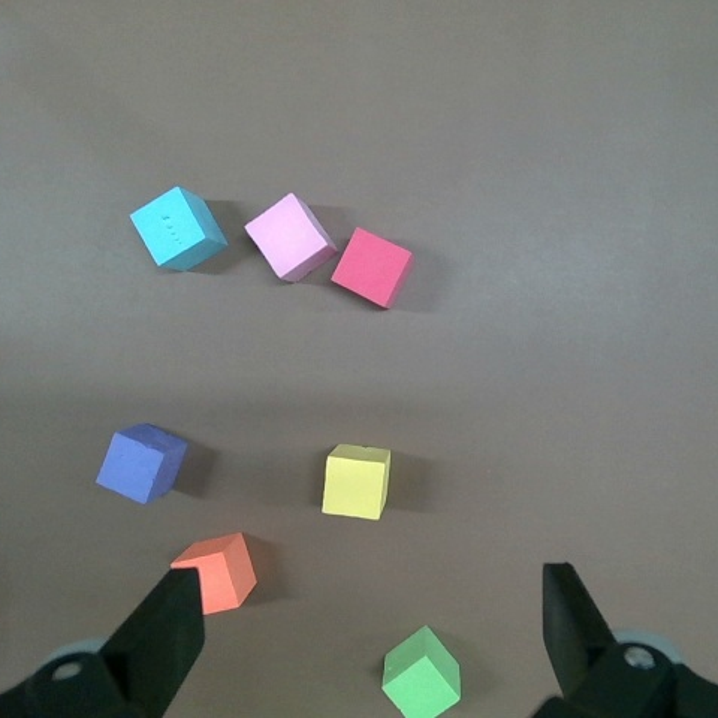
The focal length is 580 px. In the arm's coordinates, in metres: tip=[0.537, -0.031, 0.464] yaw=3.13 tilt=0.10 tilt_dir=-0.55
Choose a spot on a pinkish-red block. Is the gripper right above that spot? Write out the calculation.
Pinkish-red block: pixel (373, 268)
Where the gripper would land: (436, 389)
Error right in the image ≈ -0.057 m
Error up in the image ≈ 0.125 m
Image right, in the arm's axes = (cos(yaw), sin(yaw)) = (cos(3.13), sin(3.13)) = (-1.000, 0.012)
Image up, in the arm's axes = (-sin(yaw), cos(yaw)) = (-0.012, -1.000)
Move = error right · image right + error up · image up = -0.057 · (-1.000, 0.012) + 0.125 · (-0.012, -1.000) = (0.056, -0.126) m
New position = tip + move = (0.537, -0.031) + (0.056, -0.126) = (0.593, -0.157) m
Length of the move = √(0.056² + (-0.126)²) = 0.138 m
Lined up (within 0.02 m)? 0.138 ≥ 0.02, so no
